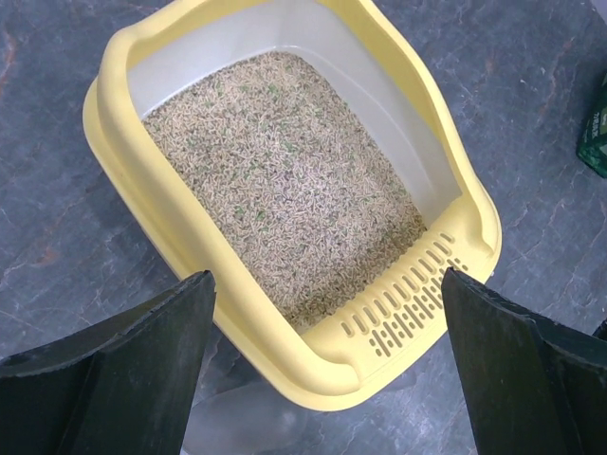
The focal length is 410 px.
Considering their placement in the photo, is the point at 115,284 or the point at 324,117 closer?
the point at 115,284

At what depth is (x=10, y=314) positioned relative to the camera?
14.52 inches

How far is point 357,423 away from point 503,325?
1.193 feet

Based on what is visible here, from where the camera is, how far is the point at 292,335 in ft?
1.010

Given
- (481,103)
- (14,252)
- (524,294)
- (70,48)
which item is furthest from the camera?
(481,103)

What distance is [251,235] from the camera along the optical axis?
1.370 feet

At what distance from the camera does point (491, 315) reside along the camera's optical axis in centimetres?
10.3

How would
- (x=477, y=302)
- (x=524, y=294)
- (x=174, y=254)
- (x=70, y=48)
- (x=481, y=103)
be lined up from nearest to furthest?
1. (x=477, y=302)
2. (x=174, y=254)
3. (x=70, y=48)
4. (x=524, y=294)
5. (x=481, y=103)

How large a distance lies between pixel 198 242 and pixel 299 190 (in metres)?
0.174

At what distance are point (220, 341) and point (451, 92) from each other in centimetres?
42.0

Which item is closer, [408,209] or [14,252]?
[14,252]

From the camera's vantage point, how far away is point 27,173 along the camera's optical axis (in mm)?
395

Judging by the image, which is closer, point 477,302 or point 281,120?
point 477,302

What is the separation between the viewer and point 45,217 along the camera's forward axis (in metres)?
0.390

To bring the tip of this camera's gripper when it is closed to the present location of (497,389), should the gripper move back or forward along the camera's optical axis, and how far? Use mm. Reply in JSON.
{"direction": "back", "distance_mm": 50}

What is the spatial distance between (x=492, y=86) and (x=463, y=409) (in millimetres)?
421

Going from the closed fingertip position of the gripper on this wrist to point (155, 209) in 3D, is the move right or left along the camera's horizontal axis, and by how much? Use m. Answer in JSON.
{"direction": "left", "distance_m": 0.119}

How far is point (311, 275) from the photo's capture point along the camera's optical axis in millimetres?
428

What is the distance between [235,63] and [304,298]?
262 mm

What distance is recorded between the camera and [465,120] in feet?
1.719

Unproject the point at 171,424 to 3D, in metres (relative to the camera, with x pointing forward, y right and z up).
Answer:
(0.112, -0.035, -0.053)

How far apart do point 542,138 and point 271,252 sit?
417 mm

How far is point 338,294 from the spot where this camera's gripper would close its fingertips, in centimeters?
28.9

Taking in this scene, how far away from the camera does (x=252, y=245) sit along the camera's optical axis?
0.417 meters

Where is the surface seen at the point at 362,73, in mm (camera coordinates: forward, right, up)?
(439, 65, 167)

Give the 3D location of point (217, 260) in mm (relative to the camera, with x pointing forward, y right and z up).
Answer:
(285, -58, -22)

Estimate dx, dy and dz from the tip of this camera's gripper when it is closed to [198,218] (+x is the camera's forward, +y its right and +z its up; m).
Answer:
(0.130, -0.079, 0.025)
